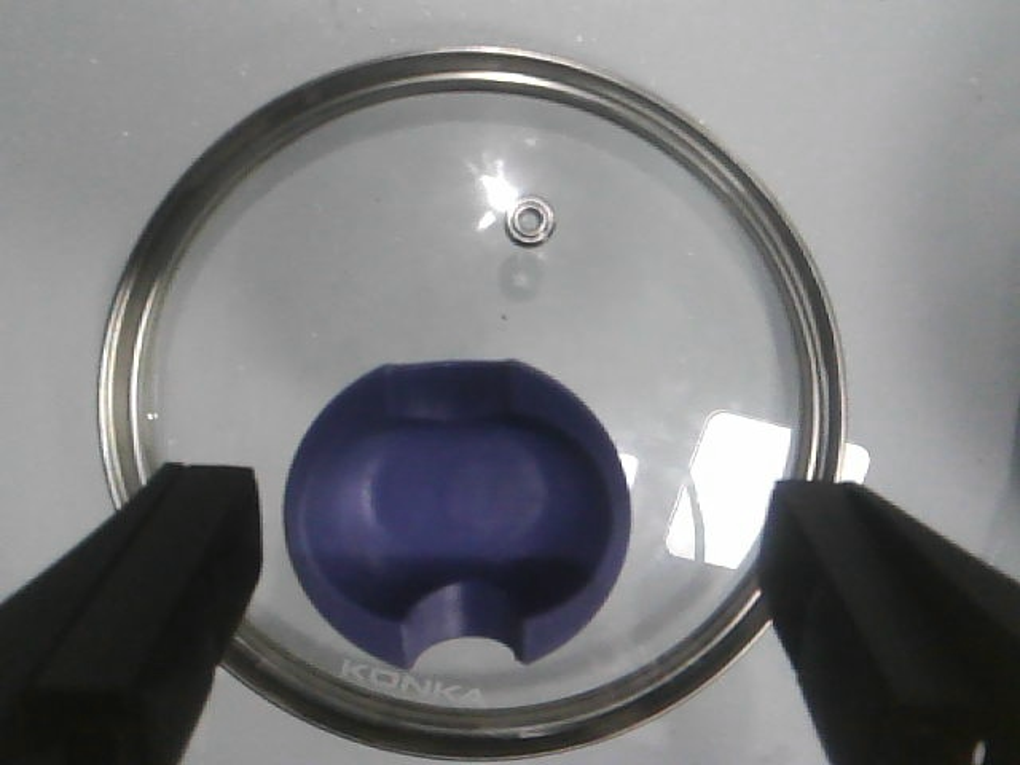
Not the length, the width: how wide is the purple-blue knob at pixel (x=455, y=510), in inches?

2.4 inches

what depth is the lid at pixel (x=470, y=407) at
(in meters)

0.140 meters

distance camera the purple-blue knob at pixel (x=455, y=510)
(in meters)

0.146 meters

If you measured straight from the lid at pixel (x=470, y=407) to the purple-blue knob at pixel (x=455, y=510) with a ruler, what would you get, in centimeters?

2.1 centimeters

